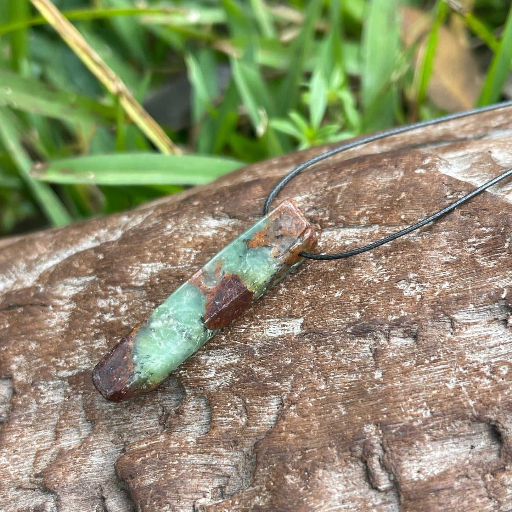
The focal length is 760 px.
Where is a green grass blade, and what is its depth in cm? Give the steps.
Pixel: (136, 169)
Edge pixels: (31, 172), (242, 165)
Apparent span = √((242 - 31)² + (172 - 165)²) = 211 px
Physical span ≈ 4.9 cm
Distance = focal length · physical span / apparent span = 760 · 4.9 / 211 = 17.6 cm
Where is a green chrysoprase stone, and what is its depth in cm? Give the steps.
Pixel: (206, 303)
Edge pixels: (102, 394), (304, 217)
Apparent span = √((304 - 102)² + (394 - 217)²) = 269 px
Physical span ≈ 4.8 cm
Distance = focal length · physical span / apparent span = 760 · 4.8 / 269 = 13.6 cm
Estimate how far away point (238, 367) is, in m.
0.13
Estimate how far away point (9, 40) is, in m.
0.19
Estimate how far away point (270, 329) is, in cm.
13.5
